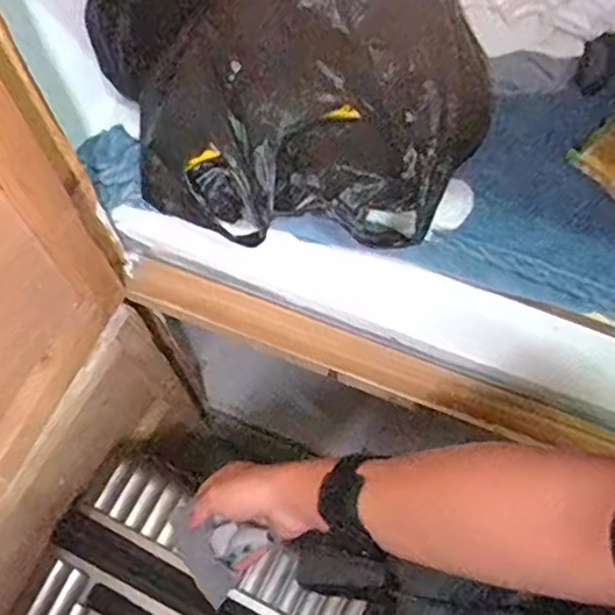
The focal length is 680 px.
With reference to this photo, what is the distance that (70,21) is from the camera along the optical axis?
58.8 cm

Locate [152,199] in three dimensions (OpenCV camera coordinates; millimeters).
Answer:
(-143, -99, 626)

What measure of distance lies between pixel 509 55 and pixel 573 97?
0.075 meters

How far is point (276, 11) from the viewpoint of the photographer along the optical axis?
0.591 meters

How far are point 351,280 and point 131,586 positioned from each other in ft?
1.372

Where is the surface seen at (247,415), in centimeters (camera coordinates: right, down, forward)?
(-10.7, 19.3, 118.1)

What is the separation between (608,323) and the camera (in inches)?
23.97

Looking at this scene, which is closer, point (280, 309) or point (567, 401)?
point (567, 401)

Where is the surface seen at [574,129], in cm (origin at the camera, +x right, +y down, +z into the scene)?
(24.4, -16.1, 64.5)

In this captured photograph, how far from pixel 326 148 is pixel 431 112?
0.297 feet

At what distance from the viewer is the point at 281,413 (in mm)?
1162

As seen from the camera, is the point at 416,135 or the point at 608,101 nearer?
the point at 416,135

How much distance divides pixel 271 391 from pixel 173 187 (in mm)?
607

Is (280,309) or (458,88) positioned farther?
(280,309)

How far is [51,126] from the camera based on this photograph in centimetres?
52.0

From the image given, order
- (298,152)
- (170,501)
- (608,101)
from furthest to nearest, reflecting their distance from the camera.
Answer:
(170,501)
(608,101)
(298,152)

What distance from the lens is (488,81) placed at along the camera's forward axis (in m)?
0.650

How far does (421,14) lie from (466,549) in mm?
405

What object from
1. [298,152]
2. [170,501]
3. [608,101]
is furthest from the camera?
[170,501]

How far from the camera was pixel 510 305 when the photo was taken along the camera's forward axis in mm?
625

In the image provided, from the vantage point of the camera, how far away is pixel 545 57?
0.628 metres

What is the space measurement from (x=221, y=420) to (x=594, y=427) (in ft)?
2.339

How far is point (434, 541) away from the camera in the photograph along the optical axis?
0.429 metres
